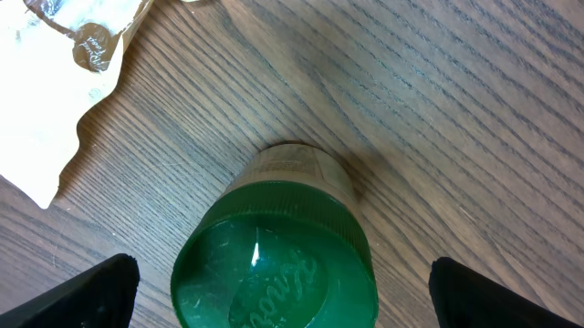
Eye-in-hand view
Along the camera's viewing axis, pixel 66,284 is 69 mm out.
Along the camera's viewing axis, the green lid at 274,269 is 88 mm out.
Along the camera's viewing axis, pixel 352,299 is 87 mm out.
Along the camera's viewing axis, pixel 526,302 is 66 mm out.
